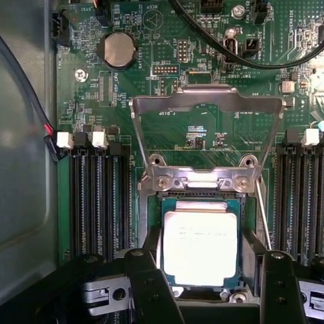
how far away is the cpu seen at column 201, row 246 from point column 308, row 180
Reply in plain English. roughly 7.4 centimetres
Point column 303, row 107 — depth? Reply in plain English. I'd say 15.2 centimetres.
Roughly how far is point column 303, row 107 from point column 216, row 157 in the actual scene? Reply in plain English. Around 5.9 centimetres, point to point.
